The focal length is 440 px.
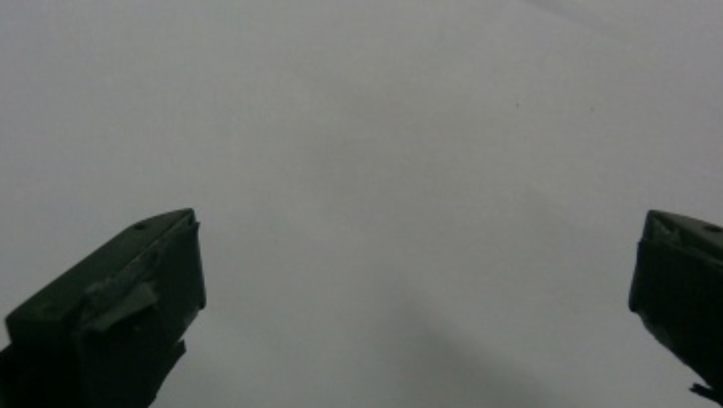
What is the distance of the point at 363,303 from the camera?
15.4 cm

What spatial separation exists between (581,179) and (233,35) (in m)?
0.17

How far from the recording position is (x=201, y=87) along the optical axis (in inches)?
7.85

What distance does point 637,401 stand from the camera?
0.14 m

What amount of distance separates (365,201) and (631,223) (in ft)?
0.35

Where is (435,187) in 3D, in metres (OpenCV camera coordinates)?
(0.030, -0.007, 0.175)

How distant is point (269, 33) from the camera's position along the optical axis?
0.708 ft

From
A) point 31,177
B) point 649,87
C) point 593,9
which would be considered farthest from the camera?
point 593,9

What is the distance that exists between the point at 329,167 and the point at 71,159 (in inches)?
4.21

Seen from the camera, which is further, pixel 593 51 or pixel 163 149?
pixel 593 51

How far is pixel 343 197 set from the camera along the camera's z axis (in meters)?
0.17

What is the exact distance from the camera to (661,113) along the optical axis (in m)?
0.19

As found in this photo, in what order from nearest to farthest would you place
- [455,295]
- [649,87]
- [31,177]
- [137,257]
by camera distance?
[137,257] < [455,295] < [31,177] < [649,87]

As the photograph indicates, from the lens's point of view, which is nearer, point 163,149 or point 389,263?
point 389,263

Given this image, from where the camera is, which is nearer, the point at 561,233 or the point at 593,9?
the point at 561,233

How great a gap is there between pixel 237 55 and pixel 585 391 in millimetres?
200

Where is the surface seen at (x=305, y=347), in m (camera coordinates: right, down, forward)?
(-0.019, 0.048, 0.147)

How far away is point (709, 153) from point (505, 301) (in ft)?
0.39

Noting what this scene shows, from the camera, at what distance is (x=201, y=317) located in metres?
0.15

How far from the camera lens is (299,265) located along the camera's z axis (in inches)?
6.32

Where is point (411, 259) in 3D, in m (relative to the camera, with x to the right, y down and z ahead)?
(0.019, 0.020, 0.161)

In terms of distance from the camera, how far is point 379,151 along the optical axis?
18.3cm

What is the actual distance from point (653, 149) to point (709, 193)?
28mm
